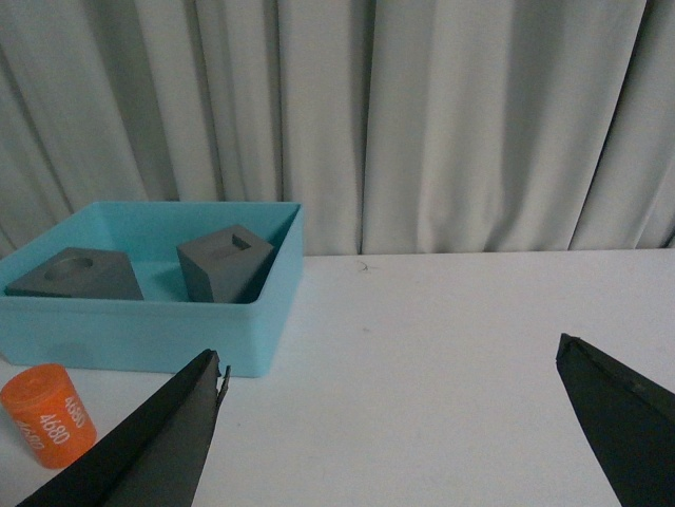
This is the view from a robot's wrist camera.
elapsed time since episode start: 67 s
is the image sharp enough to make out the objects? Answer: Yes, the objects on the table look clear and well defined.
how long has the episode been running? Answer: The episode has been running for 67 s.
Depth of the spot at (264, 264) from the viewer? Answer: approx. 51.0 centimeters
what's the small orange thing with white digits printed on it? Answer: an orange cylinder
How much deeper does the spot at (483, 20) sit in the image than the cylinder located at (46, 415)? Answer: approx. 14.8 centimeters
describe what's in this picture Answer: A white table in front of a pale grey curtain holds a blue bin with two dark grey blocks in it and an orange cylinder beside it, with dark gripper fingers at the edges.
nearer the camera? the spot at (262, 481) or the spot at (545, 216) Answer: the spot at (262, 481)
